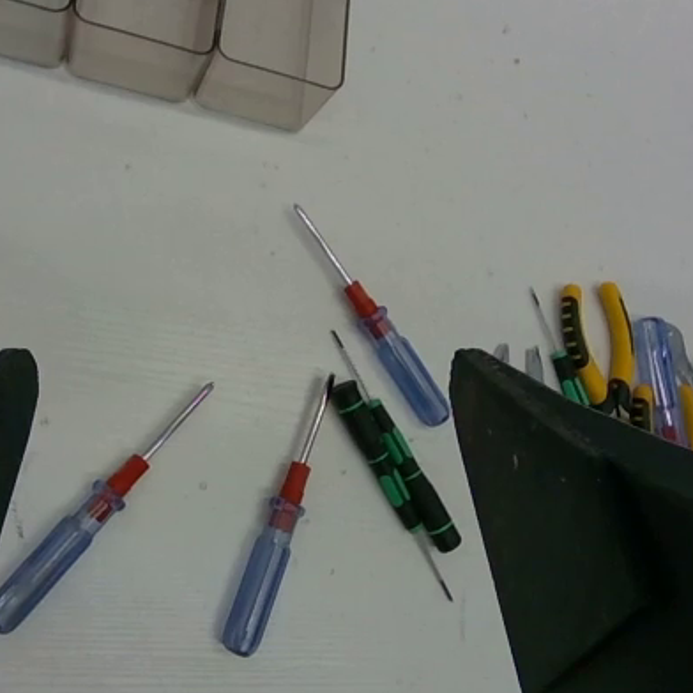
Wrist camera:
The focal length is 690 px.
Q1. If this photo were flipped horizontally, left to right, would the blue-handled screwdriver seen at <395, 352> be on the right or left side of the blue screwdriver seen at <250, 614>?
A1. Left

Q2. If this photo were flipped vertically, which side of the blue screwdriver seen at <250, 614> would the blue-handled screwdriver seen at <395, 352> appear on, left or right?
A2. Right

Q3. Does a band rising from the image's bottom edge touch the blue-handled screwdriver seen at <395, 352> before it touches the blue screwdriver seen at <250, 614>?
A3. No

